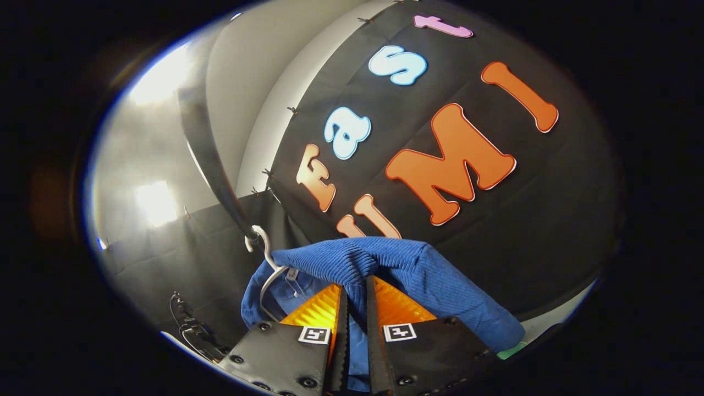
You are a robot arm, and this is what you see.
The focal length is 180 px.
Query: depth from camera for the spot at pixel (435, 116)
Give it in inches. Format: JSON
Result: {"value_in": 17.9}
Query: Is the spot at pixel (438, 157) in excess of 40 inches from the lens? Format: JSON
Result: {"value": false}
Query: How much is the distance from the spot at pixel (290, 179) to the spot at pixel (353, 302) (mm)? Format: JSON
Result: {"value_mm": 1028}
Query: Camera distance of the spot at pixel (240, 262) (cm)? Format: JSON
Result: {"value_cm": 72.0}
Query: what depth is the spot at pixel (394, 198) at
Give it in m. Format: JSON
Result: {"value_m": 0.632}
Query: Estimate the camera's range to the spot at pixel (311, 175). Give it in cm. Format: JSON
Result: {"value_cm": 90.4}
